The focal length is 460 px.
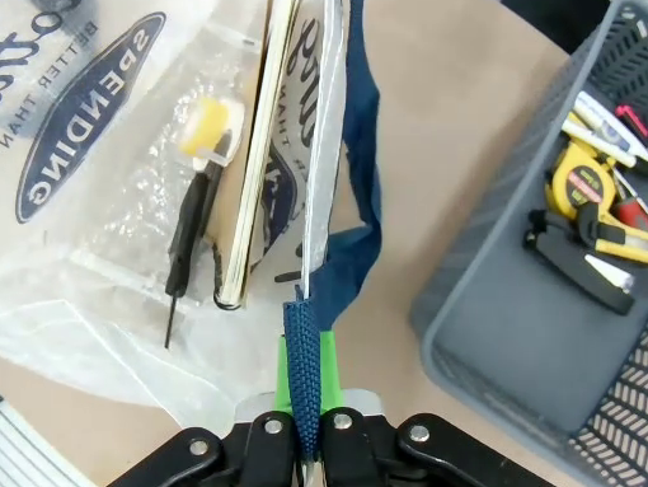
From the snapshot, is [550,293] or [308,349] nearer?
[308,349]

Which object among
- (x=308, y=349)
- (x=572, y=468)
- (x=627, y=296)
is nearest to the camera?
(x=308, y=349)

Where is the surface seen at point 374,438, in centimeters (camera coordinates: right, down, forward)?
(1.2, 4.6, 10.2)

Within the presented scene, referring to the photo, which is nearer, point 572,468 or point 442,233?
point 572,468

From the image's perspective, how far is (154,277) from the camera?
1.179ft

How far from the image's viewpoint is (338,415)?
107mm

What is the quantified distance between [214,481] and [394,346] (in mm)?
297

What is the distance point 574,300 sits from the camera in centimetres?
36.6

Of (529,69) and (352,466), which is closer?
(352,466)

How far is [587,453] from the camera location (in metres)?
0.331

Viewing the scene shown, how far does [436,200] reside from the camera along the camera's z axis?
1.213ft

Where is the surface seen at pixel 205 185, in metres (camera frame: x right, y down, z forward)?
(-0.088, -0.044, 0.335)

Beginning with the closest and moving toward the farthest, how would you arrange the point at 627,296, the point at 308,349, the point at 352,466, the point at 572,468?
the point at 352,466
the point at 308,349
the point at 572,468
the point at 627,296

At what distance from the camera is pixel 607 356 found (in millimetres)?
359

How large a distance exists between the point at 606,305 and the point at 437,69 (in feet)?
0.823

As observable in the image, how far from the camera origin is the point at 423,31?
1.140ft

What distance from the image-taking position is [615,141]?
1.041ft

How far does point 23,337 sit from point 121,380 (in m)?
0.106

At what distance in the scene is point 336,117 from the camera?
0.126 m

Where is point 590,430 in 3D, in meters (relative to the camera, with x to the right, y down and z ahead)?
(0.244, 0.166, 0.346)

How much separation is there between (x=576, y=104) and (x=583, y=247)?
11.3 cm

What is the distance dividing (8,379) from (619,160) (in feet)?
1.972

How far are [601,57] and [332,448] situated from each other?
0.351 meters
